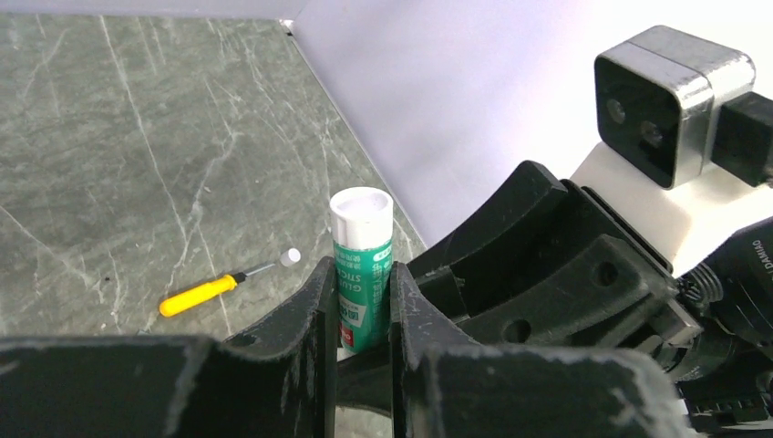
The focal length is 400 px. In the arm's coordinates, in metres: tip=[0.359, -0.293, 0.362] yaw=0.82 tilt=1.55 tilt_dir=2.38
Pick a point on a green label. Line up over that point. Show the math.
Green label: at (363, 266)
Going straight down, the gripper lands at: (113, 410)
Error right in the image: about -0.017 m (measured parallel to the ground, though from here the point appears right of the landing spot)
Error up in the image: about -0.015 m (measured parallel to the ground, though from here the point appears above the landing spot)
Image right, in the arm's axes = (cos(yaw), sin(yaw)) = (cos(0.82), sin(0.82)) = (0.682, 0.731)
Image up, in the arm's axes = (-sin(yaw), cos(yaw)) = (-0.731, 0.682)
Move = error right * image right + error up * image up = -0.017 * (0.682, 0.731) + (-0.015) * (-0.731, 0.682) = (-0.001, -0.023) m
Target = tip + move = (0.359, -0.293) + (-0.001, -0.023) = (0.358, -0.316) m
Distance to move = sqrt((-0.001)^2 + (-0.023)^2) = 0.023 m
Lined up before moving (within 0.02 m)? 0.023 >= 0.02, so no
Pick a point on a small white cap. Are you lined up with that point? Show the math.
Small white cap: at (361, 204)
Going straight down, the gripper lands at: (113, 410)
Error right in the image: about -0.027 m (measured parallel to the ground, though from here the point appears right of the landing spot)
Error up in the image: about -0.002 m
Image right, in the arm's axes = (cos(yaw), sin(yaw)) = (cos(0.82), sin(0.82)) = (0.682, 0.731)
Image up, in the arm's axes = (-sin(yaw), cos(yaw)) = (-0.731, 0.682)
Move = error right * image right + error up * image up = -0.027 * (0.682, 0.731) + (-0.002) * (-0.731, 0.682) = (-0.017, -0.021) m
Target = tip + move = (0.359, -0.293) + (-0.017, -0.021) = (0.342, -0.314) m
Distance to move = sqrt((-0.017)^2 + (-0.021)^2) = 0.027 m
Lined up (within 0.02 m)? 0.027 >= 0.02, so no
